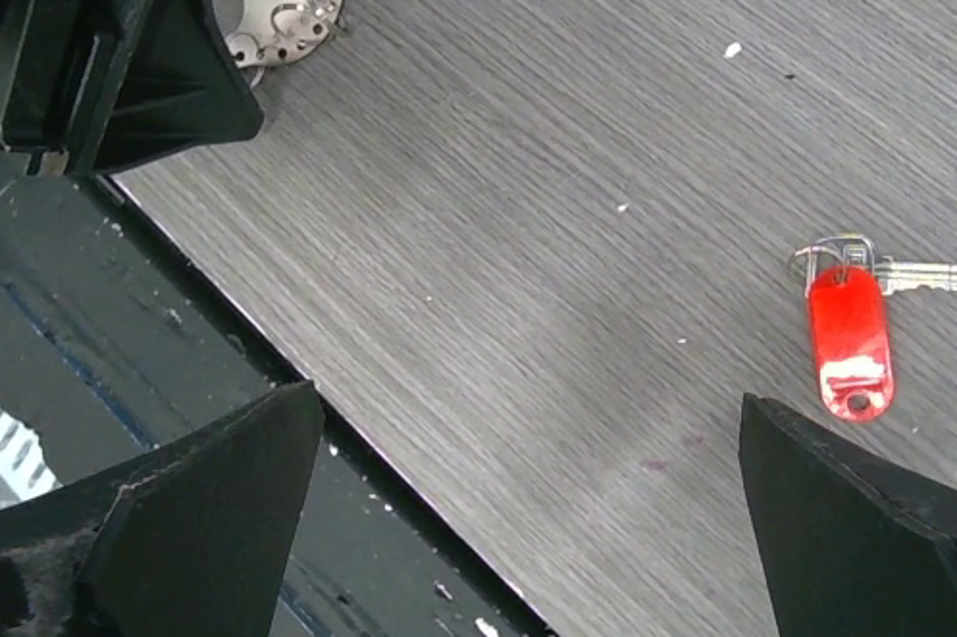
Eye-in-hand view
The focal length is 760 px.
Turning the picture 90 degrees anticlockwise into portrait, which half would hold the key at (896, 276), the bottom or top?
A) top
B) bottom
A
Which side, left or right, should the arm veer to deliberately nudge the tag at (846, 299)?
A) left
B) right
B
